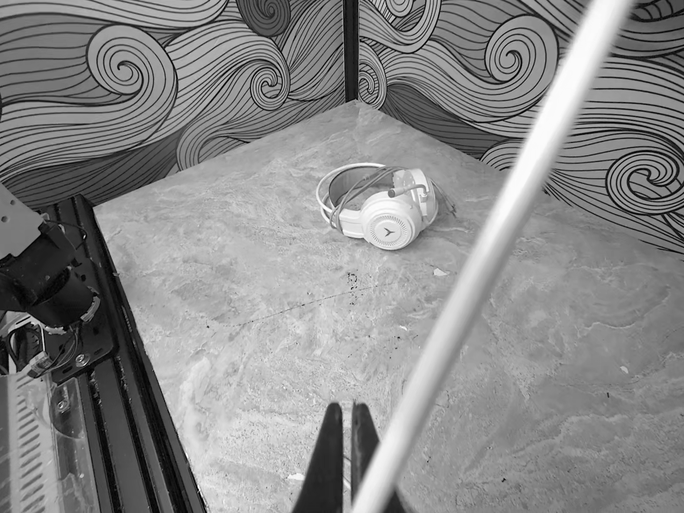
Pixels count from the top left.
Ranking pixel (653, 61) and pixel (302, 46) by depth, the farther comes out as pixel (302, 46).
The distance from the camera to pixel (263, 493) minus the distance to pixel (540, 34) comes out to -19 cm.
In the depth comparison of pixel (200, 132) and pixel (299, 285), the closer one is pixel (299, 285).
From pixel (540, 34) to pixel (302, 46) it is 53 cm.
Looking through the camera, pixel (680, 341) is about 39 cm away.
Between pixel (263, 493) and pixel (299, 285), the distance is 24 cm.
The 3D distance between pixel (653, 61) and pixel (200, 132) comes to 84 cm.
